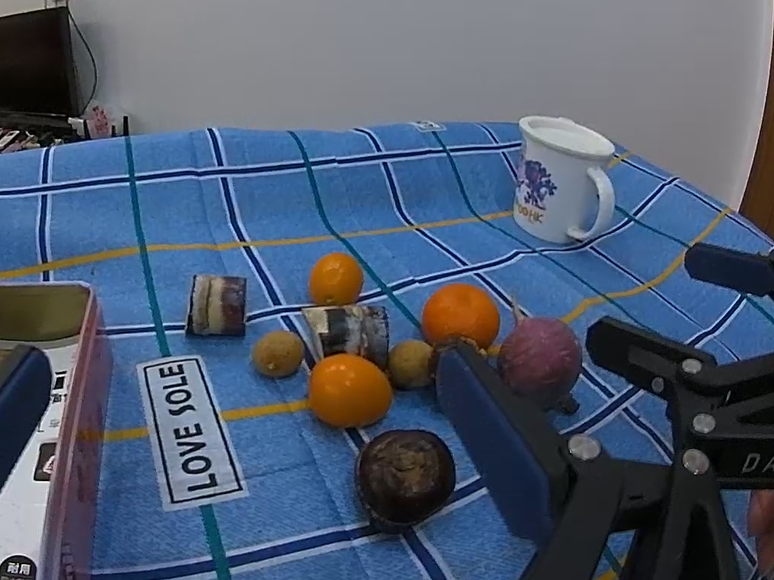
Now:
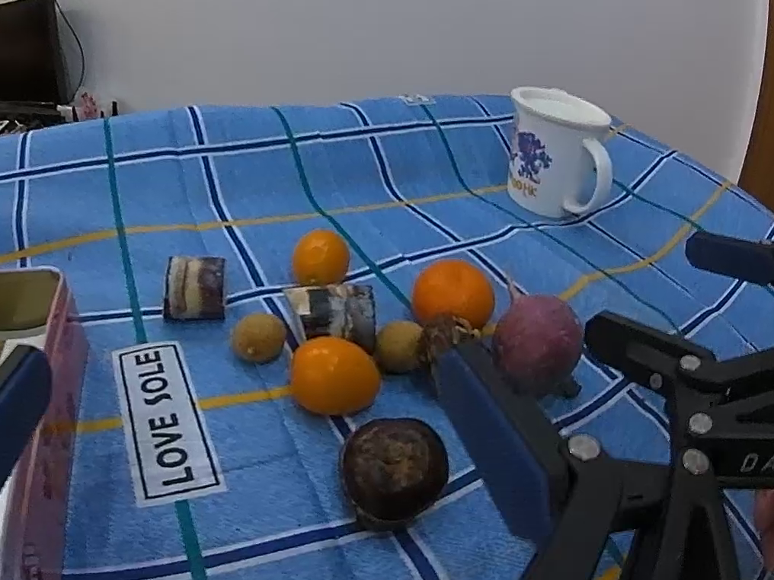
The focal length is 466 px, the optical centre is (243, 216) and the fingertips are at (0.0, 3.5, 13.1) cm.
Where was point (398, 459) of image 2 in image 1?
[410, 467]
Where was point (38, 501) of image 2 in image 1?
[73, 505]
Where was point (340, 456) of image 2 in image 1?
[355, 464]
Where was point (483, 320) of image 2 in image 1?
[489, 340]
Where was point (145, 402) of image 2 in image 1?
[169, 412]
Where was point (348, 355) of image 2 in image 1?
[363, 371]
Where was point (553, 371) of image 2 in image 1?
[555, 387]
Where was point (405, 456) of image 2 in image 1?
[417, 464]
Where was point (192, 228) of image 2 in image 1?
[212, 247]
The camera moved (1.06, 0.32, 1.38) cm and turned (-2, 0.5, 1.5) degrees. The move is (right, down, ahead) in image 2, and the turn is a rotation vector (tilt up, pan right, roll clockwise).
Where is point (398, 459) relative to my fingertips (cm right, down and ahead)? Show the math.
Same point in image 1: (410, 467)
Lens distortion: too large to triangulate
Depth by eye ≈ 14.7 cm
Right of the camera ≈ 5.7 cm
Down from the camera ≈ 8.9 cm
Offset = (right, down, depth) − fingertips = (5.7, 8.9, 14.7) − (0.0, 3.5, 13.1) = (5.7, 5.4, 1.6) cm
Would closing now pinch that exact spot? no
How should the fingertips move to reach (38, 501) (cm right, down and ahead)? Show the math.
Same point in image 1: (73, 505)
Lens distortion: too large to triangulate
Depth by eye ≈ 13.0 cm
Right of the camera ≈ -7.2 cm
Down from the camera ≈ 10.1 cm
Offset = (right, down, depth) − fingertips = (-7.2, 10.1, 13.0) − (0.0, 3.5, 13.1) = (-7.2, 6.6, -0.1) cm
Would closing now pinch that exact spot? no
